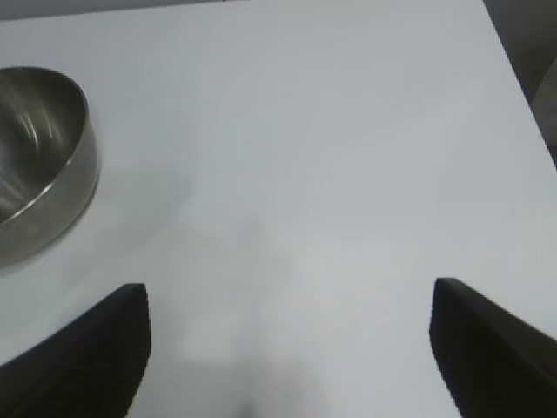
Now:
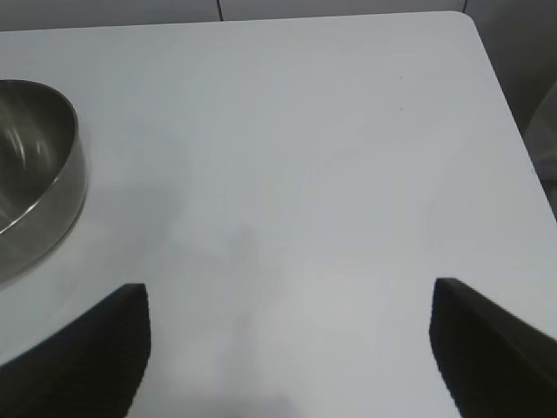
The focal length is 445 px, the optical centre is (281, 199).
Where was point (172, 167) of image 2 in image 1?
[181, 148]
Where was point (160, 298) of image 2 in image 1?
[173, 273]
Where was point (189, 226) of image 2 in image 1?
[198, 204]
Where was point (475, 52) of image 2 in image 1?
[481, 23]
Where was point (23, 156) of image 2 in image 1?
[36, 140]
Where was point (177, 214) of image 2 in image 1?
[187, 193]
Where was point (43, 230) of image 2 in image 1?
[59, 210]
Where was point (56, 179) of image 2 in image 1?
[69, 162]
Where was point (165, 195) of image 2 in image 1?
[175, 175]
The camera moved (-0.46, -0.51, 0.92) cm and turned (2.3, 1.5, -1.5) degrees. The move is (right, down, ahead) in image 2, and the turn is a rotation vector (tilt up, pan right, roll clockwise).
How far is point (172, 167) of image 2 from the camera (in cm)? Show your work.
In image 1: (181, 148)
Lens distortion: small
Without the rotation = (181, 148) rotated by (-2.3, -1.5, 1.5) degrees = (170, 163)
Parallax in y = 163 - 167 = -4 px, too small to triangulate
Estimated depth ≈ 45.8 cm
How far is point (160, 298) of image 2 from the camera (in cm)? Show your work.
In image 1: (173, 273)
Lens distortion: small
Without the rotation = (173, 273) rotated by (-2.3, -1.5, 1.5) degrees = (158, 289)
Parallax in y = 289 - 298 = -9 px, too small to triangulate
Estimated depth ≈ 36.1 cm
